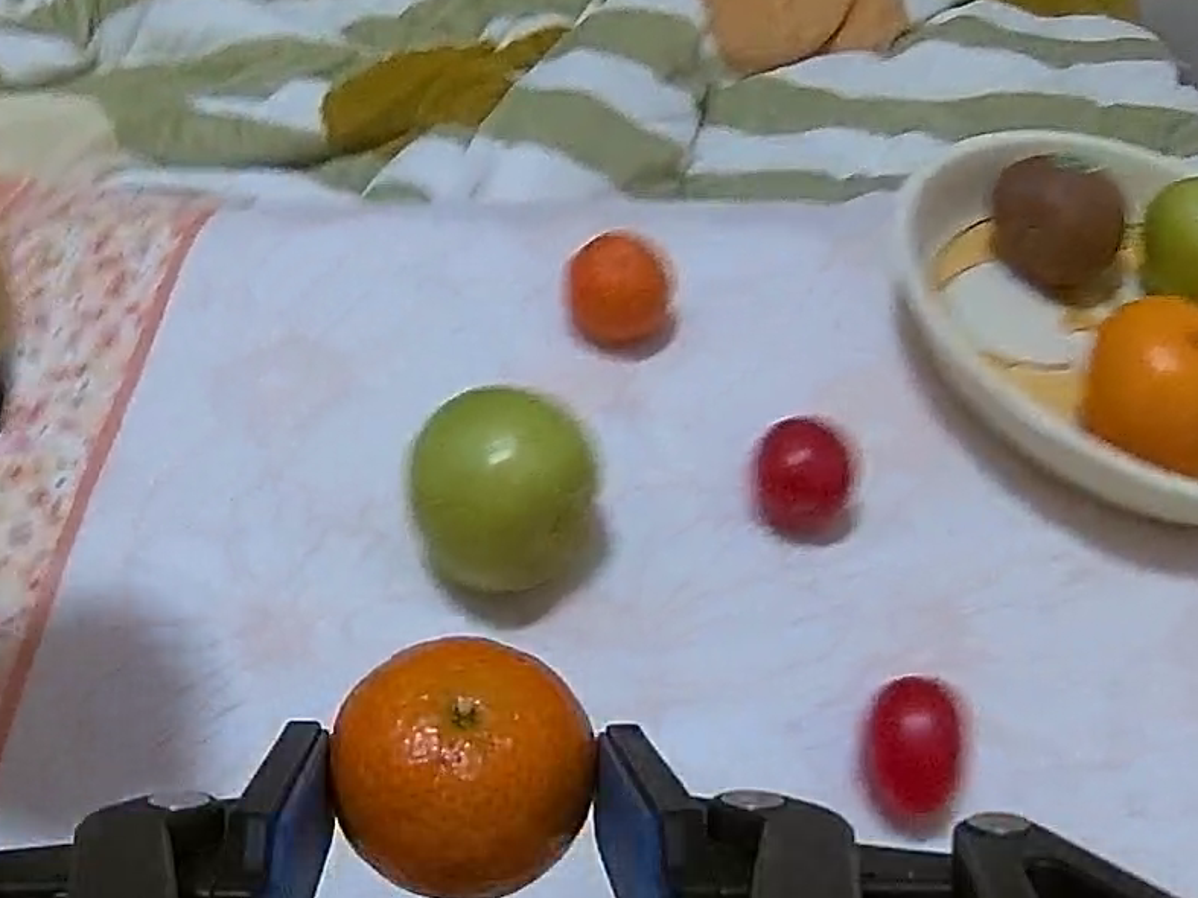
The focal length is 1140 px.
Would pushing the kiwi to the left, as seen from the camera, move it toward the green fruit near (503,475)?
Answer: Yes.
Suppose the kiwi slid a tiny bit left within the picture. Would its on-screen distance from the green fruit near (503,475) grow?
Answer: No.
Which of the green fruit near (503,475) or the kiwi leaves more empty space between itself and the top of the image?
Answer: The green fruit.
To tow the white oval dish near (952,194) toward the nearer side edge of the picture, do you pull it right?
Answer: Yes.
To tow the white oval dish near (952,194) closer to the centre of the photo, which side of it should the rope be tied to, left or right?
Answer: Left.
